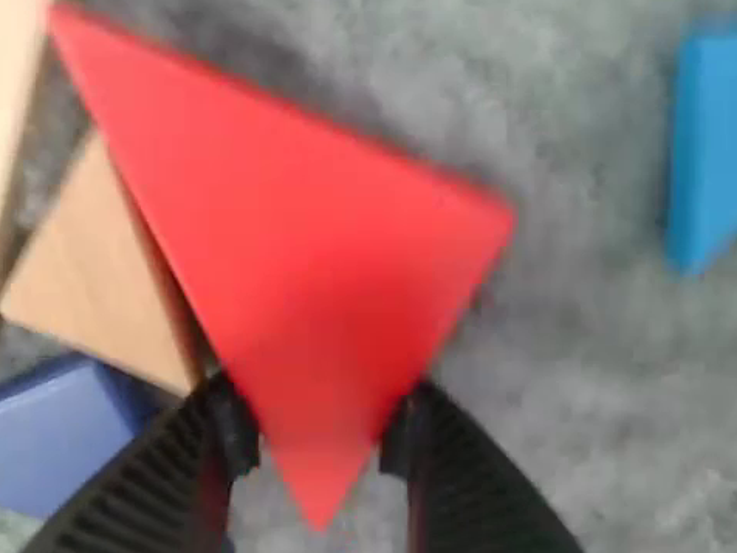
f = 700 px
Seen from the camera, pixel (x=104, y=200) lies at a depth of 97 millimeters.
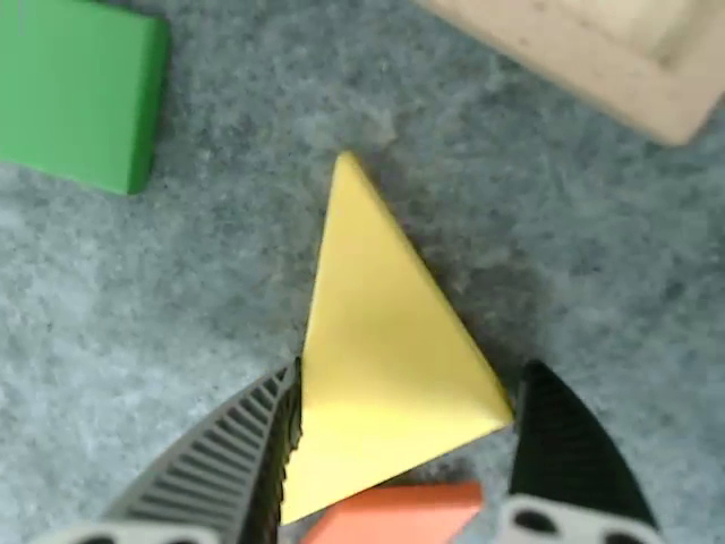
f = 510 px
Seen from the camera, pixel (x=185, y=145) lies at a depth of 114 millimeters.
